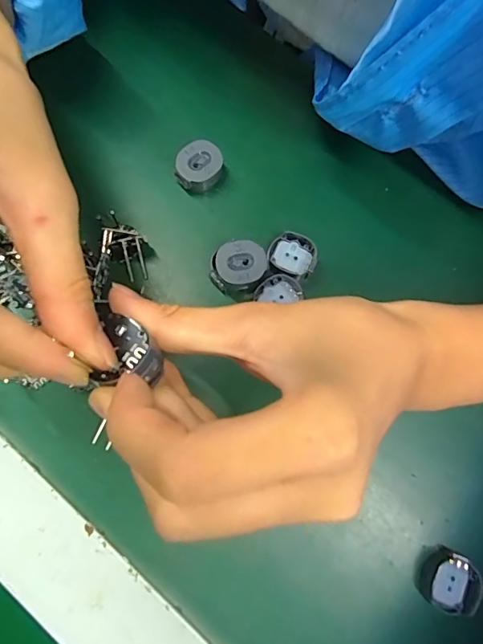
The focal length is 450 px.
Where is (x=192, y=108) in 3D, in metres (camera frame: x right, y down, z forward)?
(-0.032, -0.139, 0.291)

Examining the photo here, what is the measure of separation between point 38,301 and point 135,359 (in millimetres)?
34

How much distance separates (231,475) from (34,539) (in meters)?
0.182

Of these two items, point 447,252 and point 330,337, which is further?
point 447,252

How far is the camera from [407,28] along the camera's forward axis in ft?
0.569

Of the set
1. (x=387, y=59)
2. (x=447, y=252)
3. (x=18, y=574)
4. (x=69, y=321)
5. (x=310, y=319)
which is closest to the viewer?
(x=69, y=321)

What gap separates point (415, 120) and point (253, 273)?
0.110 metres

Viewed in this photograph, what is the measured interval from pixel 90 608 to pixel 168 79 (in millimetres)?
312

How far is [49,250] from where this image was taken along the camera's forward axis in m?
0.133

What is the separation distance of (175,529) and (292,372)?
0.052 meters

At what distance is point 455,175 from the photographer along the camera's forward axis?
28.0cm

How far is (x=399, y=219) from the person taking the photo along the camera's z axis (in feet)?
0.929

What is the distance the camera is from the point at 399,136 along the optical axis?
23.2 cm

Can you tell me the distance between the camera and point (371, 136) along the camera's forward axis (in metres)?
0.241

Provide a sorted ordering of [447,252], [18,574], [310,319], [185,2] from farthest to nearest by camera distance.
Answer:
1. [185,2]
2. [447,252]
3. [18,574]
4. [310,319]

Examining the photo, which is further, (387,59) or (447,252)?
(447,252)

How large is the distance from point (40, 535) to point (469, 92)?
0.961 feet

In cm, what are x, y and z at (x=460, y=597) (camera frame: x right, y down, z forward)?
(11.2, 14.0, 22.9)

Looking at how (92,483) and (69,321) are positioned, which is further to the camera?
(92,483)

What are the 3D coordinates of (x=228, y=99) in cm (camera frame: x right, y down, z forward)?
(-0.9, -14.5, 29.3)

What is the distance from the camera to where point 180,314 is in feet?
0.520

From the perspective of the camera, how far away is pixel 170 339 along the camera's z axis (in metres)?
0.155

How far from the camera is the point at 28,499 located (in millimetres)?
235
